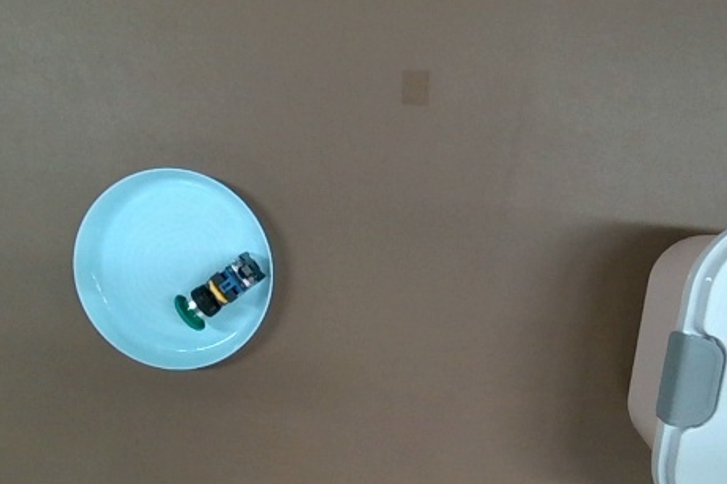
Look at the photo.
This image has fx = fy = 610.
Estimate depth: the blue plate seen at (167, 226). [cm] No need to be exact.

Around 56 cm

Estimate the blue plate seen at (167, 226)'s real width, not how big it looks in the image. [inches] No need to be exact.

Around 7 in

